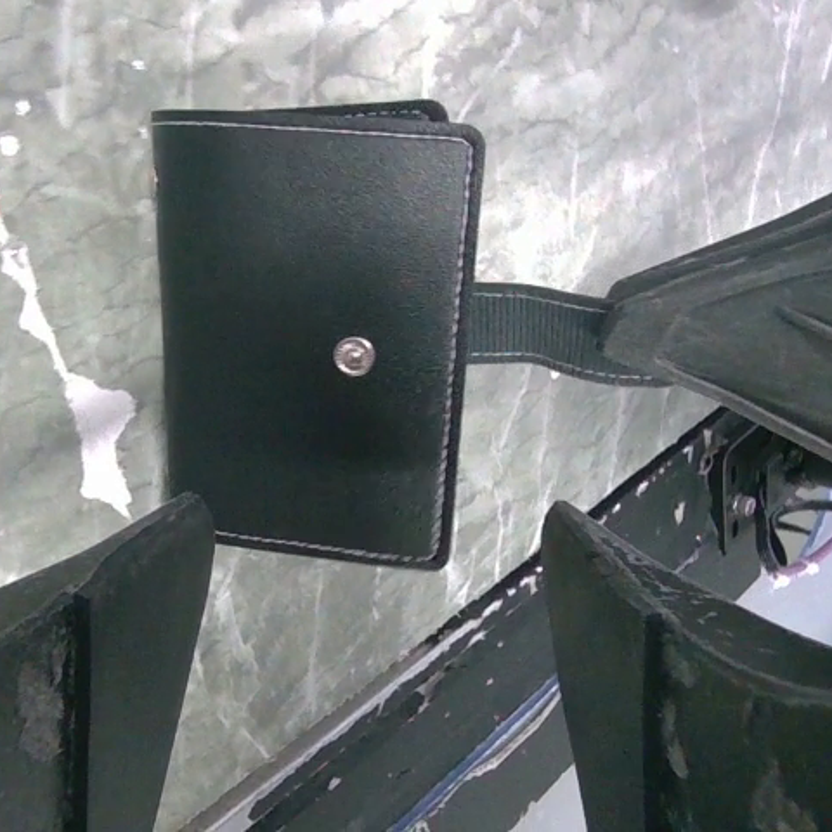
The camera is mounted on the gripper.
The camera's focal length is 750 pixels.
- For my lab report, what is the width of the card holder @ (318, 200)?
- About 71 mm.
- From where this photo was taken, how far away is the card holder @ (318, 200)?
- About 164 mm.
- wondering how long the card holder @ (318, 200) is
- About 104 mm.
